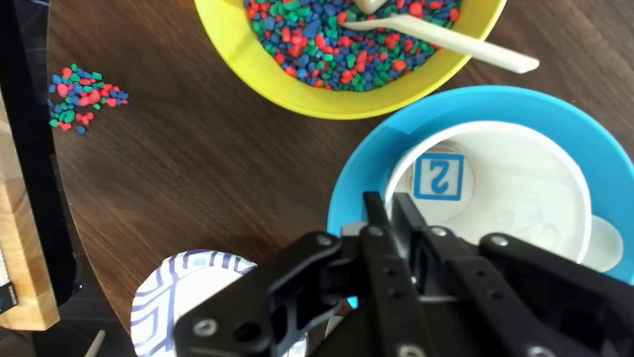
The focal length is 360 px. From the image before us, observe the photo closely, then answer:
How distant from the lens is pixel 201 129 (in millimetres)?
299

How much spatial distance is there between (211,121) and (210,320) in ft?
0.766

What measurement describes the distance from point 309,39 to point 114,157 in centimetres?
20.7

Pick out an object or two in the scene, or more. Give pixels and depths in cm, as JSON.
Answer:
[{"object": "pale block", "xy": [440, 176], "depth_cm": 26.0}]

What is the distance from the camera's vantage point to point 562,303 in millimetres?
102

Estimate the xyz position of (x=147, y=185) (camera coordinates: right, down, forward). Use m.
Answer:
(-0.151, 0.005, 0.319)

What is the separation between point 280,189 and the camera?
11.77 inches

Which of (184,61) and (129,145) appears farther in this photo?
(129,145)

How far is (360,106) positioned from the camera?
8.50 inches

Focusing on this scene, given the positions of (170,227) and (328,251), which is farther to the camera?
(170,227)

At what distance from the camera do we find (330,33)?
8.95 inches

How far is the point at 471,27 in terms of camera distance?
20.0 centimetres

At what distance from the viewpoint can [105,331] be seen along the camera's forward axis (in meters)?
1.400

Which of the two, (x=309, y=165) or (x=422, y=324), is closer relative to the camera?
(x=422, y=324)

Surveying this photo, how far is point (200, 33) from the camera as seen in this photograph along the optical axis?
0.281 m

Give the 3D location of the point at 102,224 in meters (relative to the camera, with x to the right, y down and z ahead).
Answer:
(-0.202, 0.041, 0.338)

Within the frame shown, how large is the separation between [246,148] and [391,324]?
23.9 cm

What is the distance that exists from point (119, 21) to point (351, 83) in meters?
0.200
